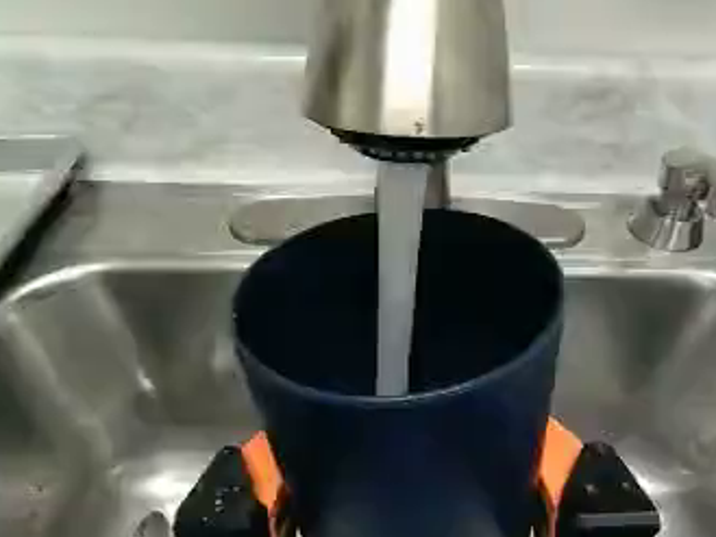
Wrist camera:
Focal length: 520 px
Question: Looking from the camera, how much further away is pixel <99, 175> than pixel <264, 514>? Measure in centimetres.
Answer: Pixel <99, 175> is 32.3cm farther back.

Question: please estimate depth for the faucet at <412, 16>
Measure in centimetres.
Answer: 12.1cm, roughly.

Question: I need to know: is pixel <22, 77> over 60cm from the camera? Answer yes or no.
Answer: no

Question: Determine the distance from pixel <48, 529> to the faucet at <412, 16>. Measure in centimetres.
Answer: I'd say 40.1cm.

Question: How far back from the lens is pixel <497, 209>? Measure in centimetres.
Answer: 39.8cm.

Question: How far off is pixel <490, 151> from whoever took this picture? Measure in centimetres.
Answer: It's roughly 43.7cm from the lens.

